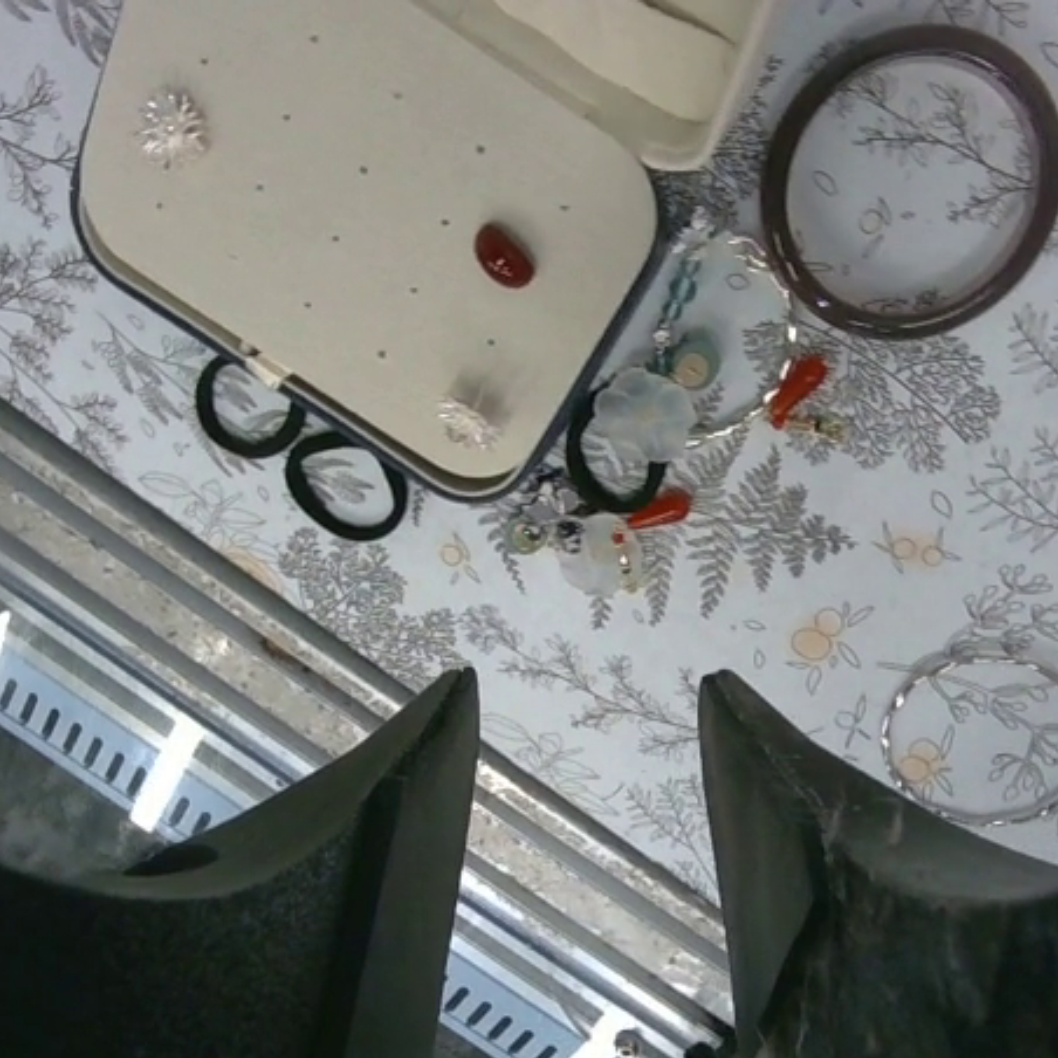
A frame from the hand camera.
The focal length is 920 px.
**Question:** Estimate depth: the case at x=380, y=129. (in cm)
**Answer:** It's roughly 23.7 centimetres from the lens.

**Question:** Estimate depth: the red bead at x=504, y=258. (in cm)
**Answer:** It's roughly 23.9 centimetres from the lens.

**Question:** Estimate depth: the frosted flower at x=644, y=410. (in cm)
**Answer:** It's roughly 27.4 centimetres from the lens.

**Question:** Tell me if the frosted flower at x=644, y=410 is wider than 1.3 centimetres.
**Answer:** Yes.

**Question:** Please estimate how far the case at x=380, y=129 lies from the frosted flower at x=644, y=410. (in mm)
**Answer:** The distance is about 104 millimetres.

